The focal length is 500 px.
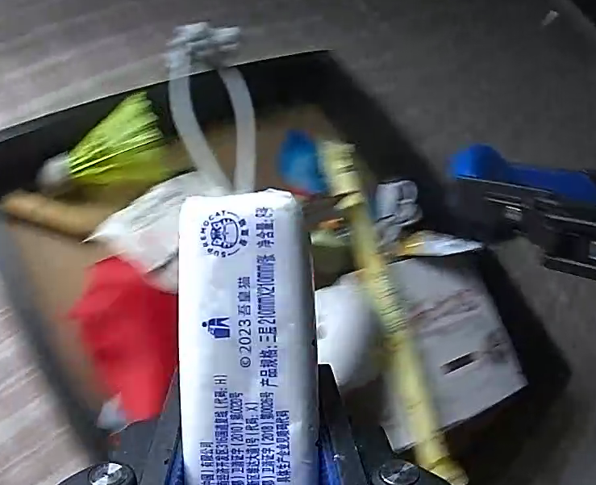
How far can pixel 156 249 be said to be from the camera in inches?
9.26

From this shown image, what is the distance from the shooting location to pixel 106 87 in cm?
32.7

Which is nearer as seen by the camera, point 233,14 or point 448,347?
point 448,347

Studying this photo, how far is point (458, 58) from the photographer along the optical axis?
0.541 meters

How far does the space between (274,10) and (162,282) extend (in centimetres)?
34.2

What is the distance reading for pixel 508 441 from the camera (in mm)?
301

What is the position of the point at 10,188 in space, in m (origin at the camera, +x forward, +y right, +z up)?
(0.254, -0.168, 0.032)

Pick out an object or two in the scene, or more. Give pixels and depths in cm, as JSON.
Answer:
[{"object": "tissue pack", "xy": [247, 373], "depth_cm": 8.7}]

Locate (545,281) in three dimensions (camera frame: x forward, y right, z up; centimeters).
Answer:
(40.4, 22.2, -3.4)

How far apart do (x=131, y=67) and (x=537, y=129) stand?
45.3 centimetres

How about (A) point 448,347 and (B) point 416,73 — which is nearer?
(A) point 448,347

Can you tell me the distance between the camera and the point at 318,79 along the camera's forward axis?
380 mm

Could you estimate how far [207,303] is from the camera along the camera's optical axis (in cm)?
8.8

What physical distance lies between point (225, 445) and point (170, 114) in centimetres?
26.2

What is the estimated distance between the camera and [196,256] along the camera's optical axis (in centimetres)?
8.8

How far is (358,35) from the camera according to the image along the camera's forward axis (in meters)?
0.480

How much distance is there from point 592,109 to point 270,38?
54.3 cm

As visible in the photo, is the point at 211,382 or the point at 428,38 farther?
the point at 428,38
